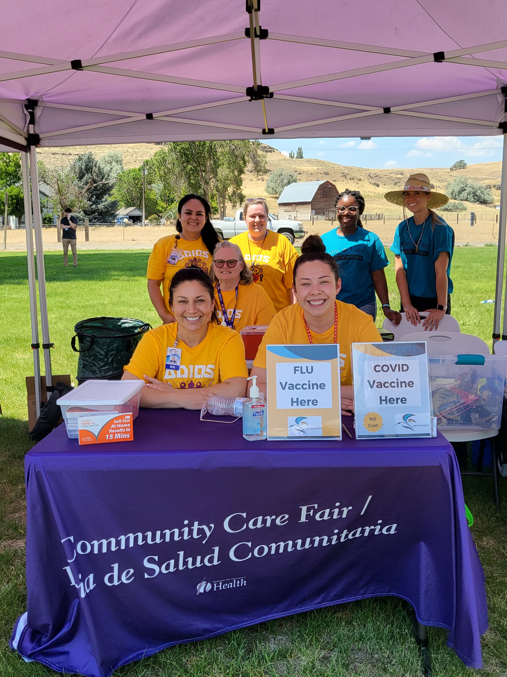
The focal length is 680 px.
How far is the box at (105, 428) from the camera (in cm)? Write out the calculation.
Edges: (78, 430), (132, 426)
Actual span ≈ 16.2 cm
Span in the image = √((132 − 78)² + (430 − 426)²) = 54 px
Depth = focal length × actual span / span in the image = 680 × 16.2 / 54 = 204.0 cm
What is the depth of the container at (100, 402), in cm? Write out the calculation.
Edges: (61, 414), (144, 385)
Actual span ≈ 27.6 cm
Span in the image = √((144 − 61)² + (414 − 385)²) = 88 px
Depth = focal length × actual span / span in the image = 680 × 27.6 / 88 = 213.3 cm
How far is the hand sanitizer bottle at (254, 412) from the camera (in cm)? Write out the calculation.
Edges: (252, 376), (255, 440)
Actual span ≈ 19.0 cm
Span in the image = √((255 − 252)² + (440 − 376)²) = 64 px
Depth = focal length × actual span / span in the image = 680 × 19.0 / 64 = 201.9 cm
